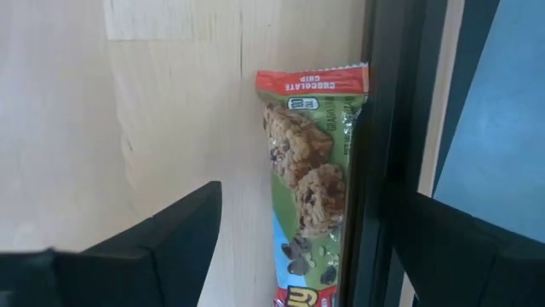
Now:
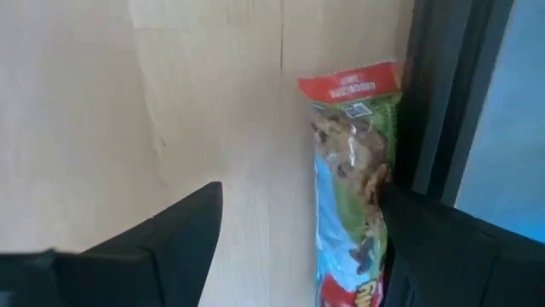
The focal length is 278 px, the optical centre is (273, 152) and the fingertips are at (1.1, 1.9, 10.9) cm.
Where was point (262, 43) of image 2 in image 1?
[223, 50]
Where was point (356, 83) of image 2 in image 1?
[315, 81]
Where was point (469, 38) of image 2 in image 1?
[412, 38]
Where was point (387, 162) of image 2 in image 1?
[335, 164]
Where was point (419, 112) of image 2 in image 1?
[367, 114]
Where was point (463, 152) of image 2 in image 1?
[417, 154]
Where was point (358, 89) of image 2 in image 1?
[315, 87]
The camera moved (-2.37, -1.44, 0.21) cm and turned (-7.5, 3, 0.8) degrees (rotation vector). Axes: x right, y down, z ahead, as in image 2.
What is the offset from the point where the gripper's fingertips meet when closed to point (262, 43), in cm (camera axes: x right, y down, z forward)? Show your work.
In image 1: (223, 50)
Lens distortion: small
With the camera's turn undone = (223, 50) rotated by (7.5, -3, -0.8) degrees = (203, 6)
Parallax in x = 203 - 262 = -59 px
Pixels from centre = 203 - 273 = -70 px
Depth = (focal length × move right - pixels from centre × move ahead) / parallax = (278 × (-2.37) - (-70) × 0.21) / (-59) = (-658.86 - (-14.7)) / (-59) = -644.16 / (-59) = 10.9 cm
Right of the camera = (x - centre x) × depth / focal length = (262 - 273) × 10.9 / 278 = -0.4 cm
Down from the camera = (y - centre y) × depth / focal length = (43 - 152) × 10.9 / 278 = -4.3 cm
From the fingertips = (right, down, depth) - fingertips = (-0.4, -4.3, 10.9) - (1.1, 1.9, 10.9) = (-1.5, -6.2, 0.0) cm
Between the fingers? no
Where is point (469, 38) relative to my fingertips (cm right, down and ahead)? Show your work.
In image 1: (412, 38)
Lens distortion: small
With the camera's turn undone = (412, 38) rotated by (7.5, -3, -0.8) degrees = (401, -6)
Parallax in x = 401 - 469 = -68 px
Pixels from centre = 401 - 273 = 128 px
Depth = (focal length × move right - pixels from centre × move ahead) / parallax = (278 × (-2.37) - 128 × 0.21) / (-68) = (-658.86 - 26.88) / (-68) = -685.74 / (-68) = 10.1 cm
Right of the camera ≈ 7.3 cm
Down from the camera ≈ -4.2 cm
From the fingertips = (right, down, depth) - fingertips = (7.3, -4.2, 10.1) - (1.1, 1.9, 10.9) = (6.2, -6.1, -0.8) cm
Between the fingers? no
